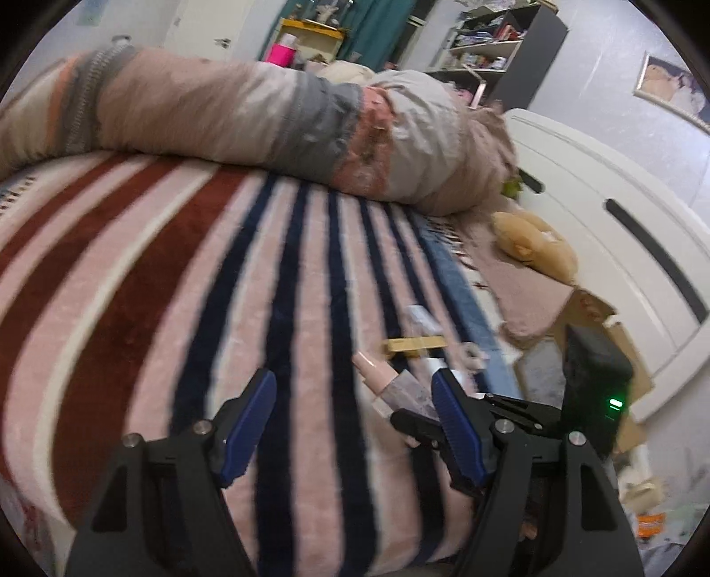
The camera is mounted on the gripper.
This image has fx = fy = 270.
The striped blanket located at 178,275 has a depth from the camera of 10.0 inches.
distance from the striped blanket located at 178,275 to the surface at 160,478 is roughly 9.8 inches
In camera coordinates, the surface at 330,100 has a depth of 17.6 inches.
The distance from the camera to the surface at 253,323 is 10.2 inches.
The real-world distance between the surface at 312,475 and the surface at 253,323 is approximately 6.1 inches.
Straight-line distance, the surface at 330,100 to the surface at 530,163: 38.3 inches.
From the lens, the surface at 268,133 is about 17.1 inches away.
